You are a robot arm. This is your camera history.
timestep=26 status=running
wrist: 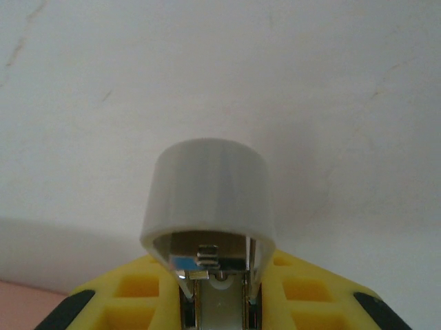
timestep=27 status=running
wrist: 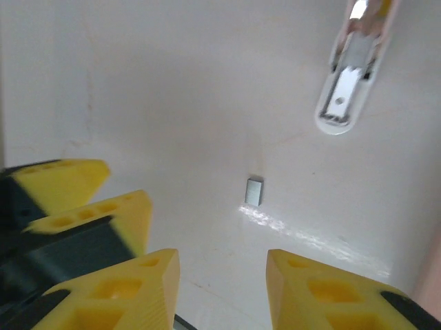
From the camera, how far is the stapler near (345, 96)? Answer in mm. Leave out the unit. 168
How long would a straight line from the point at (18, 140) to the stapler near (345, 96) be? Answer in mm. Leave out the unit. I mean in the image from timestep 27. 448
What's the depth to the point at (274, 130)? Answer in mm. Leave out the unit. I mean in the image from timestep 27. 209
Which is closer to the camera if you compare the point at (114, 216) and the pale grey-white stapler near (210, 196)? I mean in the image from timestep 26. pale grey-white stapler near (210, 196)
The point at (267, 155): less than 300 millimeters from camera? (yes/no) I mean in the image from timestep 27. Yes
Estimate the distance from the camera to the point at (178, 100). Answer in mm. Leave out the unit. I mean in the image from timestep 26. 129
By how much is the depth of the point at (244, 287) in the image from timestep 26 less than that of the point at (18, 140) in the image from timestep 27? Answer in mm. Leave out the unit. 326
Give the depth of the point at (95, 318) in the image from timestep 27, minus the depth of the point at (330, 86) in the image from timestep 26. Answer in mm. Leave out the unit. -56
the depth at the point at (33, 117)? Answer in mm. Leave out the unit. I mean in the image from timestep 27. 372
